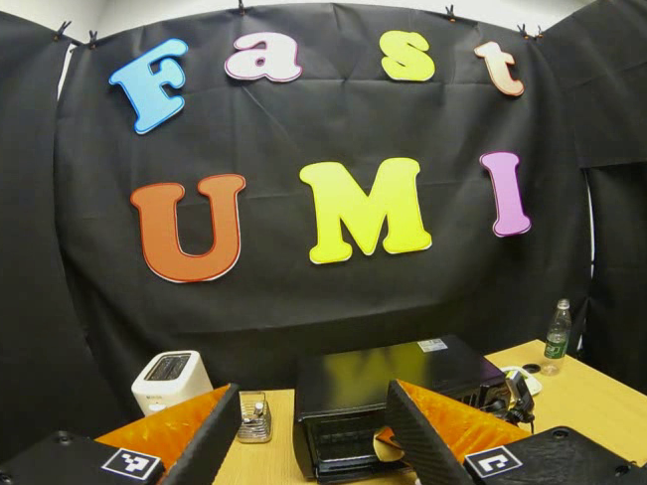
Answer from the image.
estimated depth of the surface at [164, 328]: 70.8 cm.
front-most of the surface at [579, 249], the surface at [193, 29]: The surface at [193, 29].
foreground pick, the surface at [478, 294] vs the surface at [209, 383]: The surface at [209, 383].
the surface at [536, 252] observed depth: 83.8 cm.
